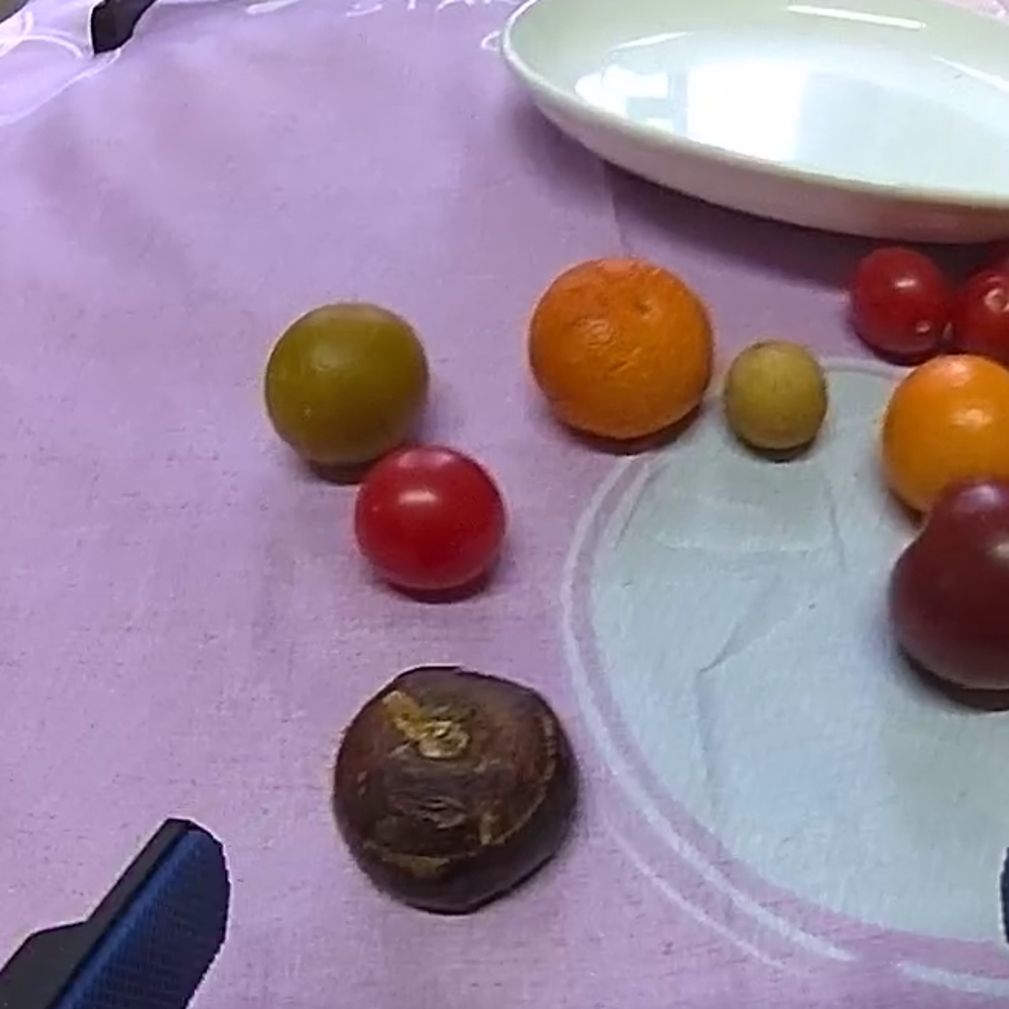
If this image were split down the middle into two tiles, which tile would lack the part of the white oval plate at pixel column 801, row 97, right or left?
1) right
2) left
2)
Reading the image from its top edge downward, does the dark brown wrinkled fruit at pixel column 458, row 766 come before the red tomato at pixel column 425, row 516?
1) no
2) yes
1)
